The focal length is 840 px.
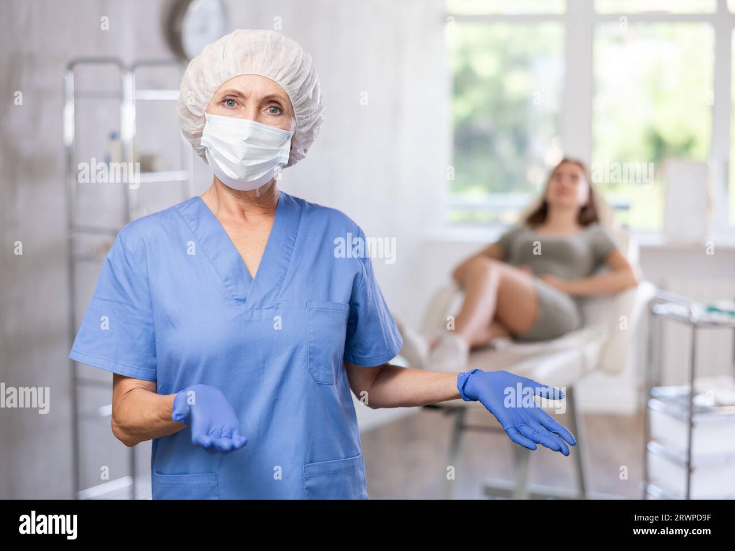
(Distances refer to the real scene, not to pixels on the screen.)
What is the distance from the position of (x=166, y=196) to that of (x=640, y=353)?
8.20 feet

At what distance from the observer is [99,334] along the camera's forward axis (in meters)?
1.13

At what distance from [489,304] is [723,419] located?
0.85 m

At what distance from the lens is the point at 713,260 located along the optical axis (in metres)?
4.06

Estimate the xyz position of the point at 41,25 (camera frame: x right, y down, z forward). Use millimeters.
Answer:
(-914, -703, 2343)

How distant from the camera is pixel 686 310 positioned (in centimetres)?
256

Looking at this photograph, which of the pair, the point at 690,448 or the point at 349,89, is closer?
the point at 690,448

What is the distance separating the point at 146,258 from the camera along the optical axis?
3.72 feet

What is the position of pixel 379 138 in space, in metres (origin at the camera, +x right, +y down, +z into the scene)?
(0.05, -0.62, 3.79)

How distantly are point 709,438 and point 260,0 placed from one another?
2.16m

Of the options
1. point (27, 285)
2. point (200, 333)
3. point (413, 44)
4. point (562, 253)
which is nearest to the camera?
point (200, 333)

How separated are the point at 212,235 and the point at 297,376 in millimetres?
234

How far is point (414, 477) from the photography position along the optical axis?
3186mm

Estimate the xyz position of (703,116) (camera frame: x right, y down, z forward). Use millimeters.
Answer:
(1701, -804, 4236)

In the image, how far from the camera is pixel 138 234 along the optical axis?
1.14 m

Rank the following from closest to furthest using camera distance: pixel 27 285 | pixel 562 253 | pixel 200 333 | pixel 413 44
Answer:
pixel 200 333 < pixel 27 285 < pixel 562 253 < pixel 413 44

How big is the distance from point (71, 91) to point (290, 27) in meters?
1.14

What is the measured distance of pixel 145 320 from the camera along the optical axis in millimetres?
1128

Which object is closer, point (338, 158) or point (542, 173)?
point (338, 158)

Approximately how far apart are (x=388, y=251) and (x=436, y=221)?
0.56 meters

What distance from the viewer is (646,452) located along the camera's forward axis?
2.67 meters

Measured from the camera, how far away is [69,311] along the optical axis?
8.13ft
